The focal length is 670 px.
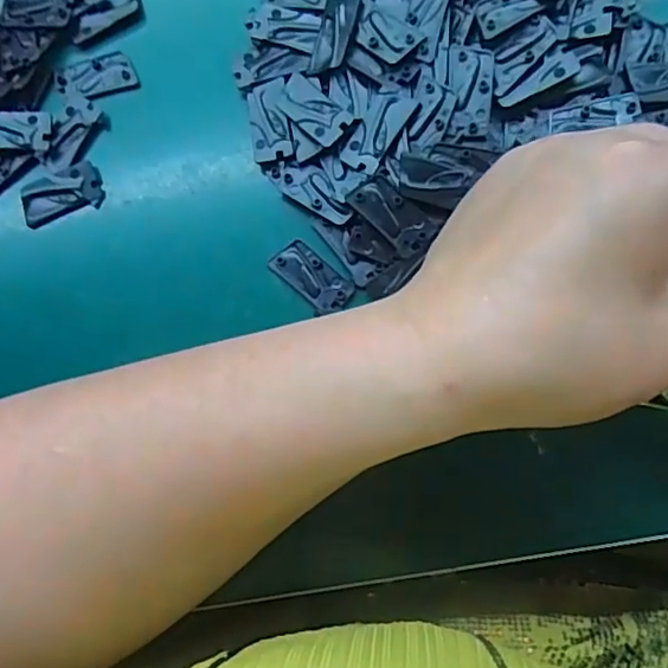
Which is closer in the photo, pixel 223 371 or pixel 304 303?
pixel 223 371

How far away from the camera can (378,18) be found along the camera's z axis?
267mm

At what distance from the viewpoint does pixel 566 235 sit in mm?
180

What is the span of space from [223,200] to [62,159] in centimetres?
7.0

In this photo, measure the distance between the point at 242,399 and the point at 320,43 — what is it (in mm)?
158

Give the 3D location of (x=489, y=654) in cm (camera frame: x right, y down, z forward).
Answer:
(4.7, 9.8, 20.4)

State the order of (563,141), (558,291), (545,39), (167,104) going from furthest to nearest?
(167,104), (545,39), (563,141), (558,291)

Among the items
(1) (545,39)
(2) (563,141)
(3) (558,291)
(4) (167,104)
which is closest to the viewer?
(3) (558,291)

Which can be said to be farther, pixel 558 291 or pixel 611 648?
pixel 611 648

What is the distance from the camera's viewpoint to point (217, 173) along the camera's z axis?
10.98 inches

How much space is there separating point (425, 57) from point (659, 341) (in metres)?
0.145

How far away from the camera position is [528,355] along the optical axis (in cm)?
18.2

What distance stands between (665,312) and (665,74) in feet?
0.404

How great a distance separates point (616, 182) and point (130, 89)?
0.672 feet

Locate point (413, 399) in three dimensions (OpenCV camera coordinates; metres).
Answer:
(0.022, 0.018, 0.186)

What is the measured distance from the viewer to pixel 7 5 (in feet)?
0.945

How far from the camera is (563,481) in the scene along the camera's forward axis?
0.268 meters

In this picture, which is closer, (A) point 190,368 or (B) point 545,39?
(A) point 190,368

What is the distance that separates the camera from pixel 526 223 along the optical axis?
191mm

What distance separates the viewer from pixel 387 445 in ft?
0.623

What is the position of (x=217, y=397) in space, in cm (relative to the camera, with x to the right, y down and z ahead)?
(-3.4, 1.9, 19.5)

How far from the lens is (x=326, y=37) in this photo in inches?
10.62

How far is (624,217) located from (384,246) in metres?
0.105
